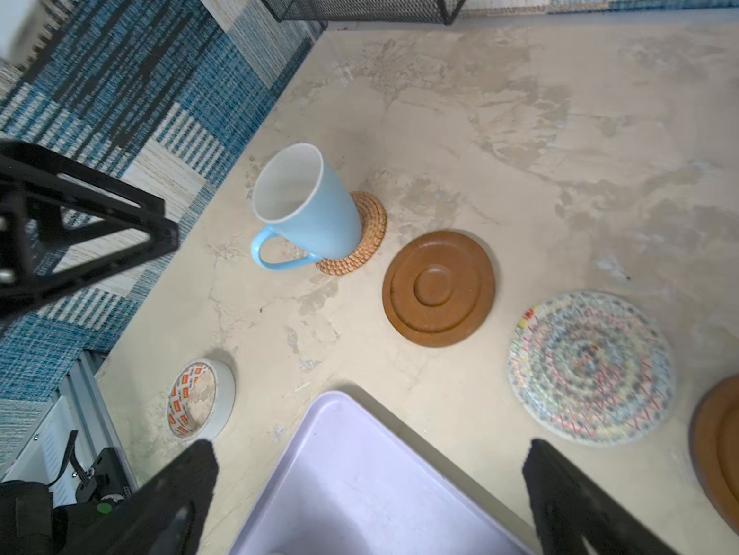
Edge to edge, how wide is the brown wooden coaster seen at 440,279? Roughly is fine. Write numbers in words. Eleven centimetres.
